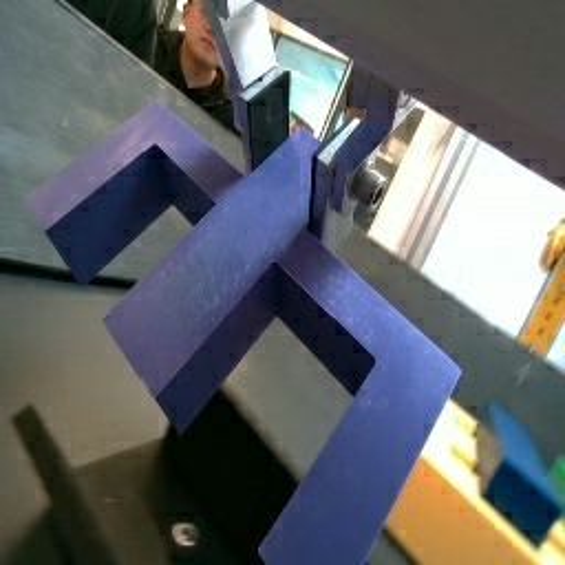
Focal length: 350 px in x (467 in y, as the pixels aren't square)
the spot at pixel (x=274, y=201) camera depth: 0.130 m
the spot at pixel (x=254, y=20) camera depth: 0.124 m
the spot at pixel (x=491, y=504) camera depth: 0.231 m
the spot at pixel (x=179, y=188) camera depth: 0.150 m
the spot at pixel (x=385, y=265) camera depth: 0.570 m
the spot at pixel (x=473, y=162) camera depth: 0.608 m
